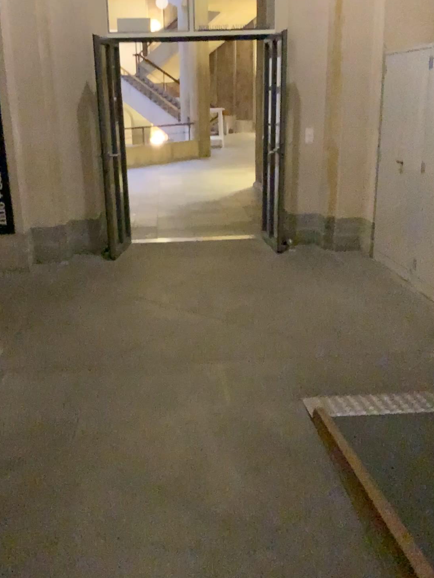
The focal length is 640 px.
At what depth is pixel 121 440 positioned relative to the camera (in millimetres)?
3033

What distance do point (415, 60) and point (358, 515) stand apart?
375cm

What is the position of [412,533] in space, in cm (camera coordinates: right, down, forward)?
(67, 84, 223)

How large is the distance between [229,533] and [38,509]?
773 mm

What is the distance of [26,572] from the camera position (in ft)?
7.18

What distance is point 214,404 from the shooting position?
3.38m

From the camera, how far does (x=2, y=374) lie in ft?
12.2

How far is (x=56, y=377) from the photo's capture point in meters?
3.71

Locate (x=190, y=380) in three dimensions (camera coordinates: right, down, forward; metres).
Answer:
(-0.15, 0.53, 3.67)

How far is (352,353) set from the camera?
13.0 feet

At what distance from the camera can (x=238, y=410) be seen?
331cm

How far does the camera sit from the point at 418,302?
4855 millimetres

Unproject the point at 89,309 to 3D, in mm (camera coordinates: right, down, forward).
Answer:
(-982, 154, 4869)

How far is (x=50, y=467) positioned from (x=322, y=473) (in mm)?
1193

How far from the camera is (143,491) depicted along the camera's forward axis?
2637 millimetres
